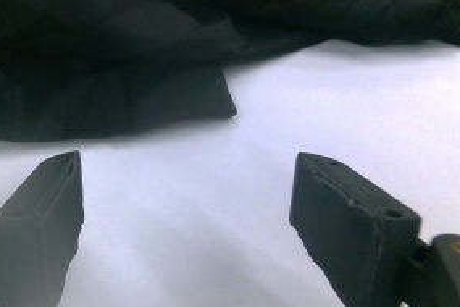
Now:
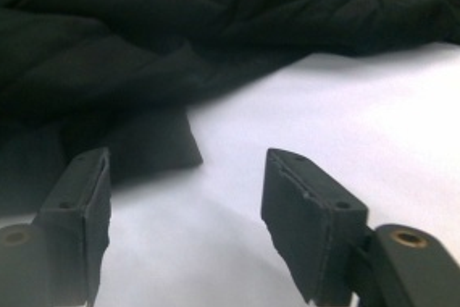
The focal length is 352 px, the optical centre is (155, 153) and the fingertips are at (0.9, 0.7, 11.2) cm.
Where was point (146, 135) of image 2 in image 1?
[191, 89]
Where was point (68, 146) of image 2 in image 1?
[128, 87]
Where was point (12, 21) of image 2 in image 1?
out of view
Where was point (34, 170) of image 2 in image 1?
[99, 105]
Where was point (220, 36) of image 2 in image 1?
[256, 14]
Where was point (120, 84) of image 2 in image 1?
[173, 44]
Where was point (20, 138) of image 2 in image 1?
[85, 78]
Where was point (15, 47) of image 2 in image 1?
out of view
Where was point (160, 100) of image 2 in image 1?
[204, 61]
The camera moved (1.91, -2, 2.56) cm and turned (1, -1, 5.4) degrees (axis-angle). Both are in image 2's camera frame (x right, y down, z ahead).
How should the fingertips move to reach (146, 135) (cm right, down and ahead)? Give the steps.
Match in image 1: (191, 89)
Lens distortion: small
With the camera's turn undone = (191, 89) rotated by (-1, 1, -5.4) degrees = (191, 92)
Disparity in x = 191 - 146 = 45 px
Pixels from centre = 191 - 155 = 36 px
Depth = (focal length × move right - pixels from centre × move ahead) / disparity = (352 × 1.91 - 36 × 2.56) / 45 = (672.32 - 92.16) / 45 = 580.16 / 45 = 12.9 cm
Right of the camera = (x - centre x) × depth / focal length = (146 - 155) × 12.9 / 352 = -0.3 cm
Down from the camera = (y - centre y) × depth / focal length = (135 - 153) × 12.9 / 352 = -0.7 cm
From the fingertips = (right, down, depth) - fingertips = (-0.3, -0.7, 12.9) - (0.9, 0.7, 11.2) = (-1.2, -1.4, 1.7) cm
Between the fingers? no
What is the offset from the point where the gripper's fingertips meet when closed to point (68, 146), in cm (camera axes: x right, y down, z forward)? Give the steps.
Match in image 1: (128, 87)
Lens distortion: small
With the camera's turn undone = (128, 87) rotated by (-1, 1, -5.4) degrees = (128, 96)
Disparity in x = 128 - 68 = 60 px
Pixels from centre = 128 - 155 = -27 px
Depth = (focal length × move right - pixels from centre × move ahead) / disparity = (352 × 1.91 - (-27) × 2.56) / 60 = (672.32 - (-69.12)) / 60 = 741.44 / 60 = 12.4 cm
Right of the camera = (x - centre x) × depth / focal length = (68 - 155) × 12.4 / 352 = -3.1 cm
Down from the camera = (y - centre y) × depth / focal length = (146 - 153) × 12.4 / 352 = -0.2 cm
From the fingertips = (right, down, depth) - fingertips = (-3.1, -0.2, 12.4) - (0.9, 0.7, 11.2) = (-4.0, -0.9, 1.2) cm
Between the fingers? maybe
